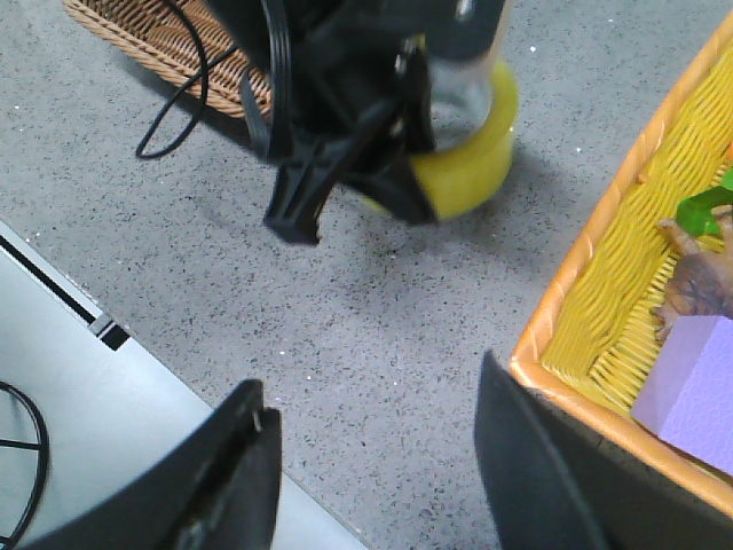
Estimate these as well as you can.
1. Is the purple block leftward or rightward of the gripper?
My answer: right.
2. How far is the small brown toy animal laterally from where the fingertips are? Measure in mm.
Should be 177 mm right.
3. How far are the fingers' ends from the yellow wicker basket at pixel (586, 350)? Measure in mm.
My estimate: 226 mm.
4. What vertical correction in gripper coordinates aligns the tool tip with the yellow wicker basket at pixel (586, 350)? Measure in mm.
Go 82 mm down.
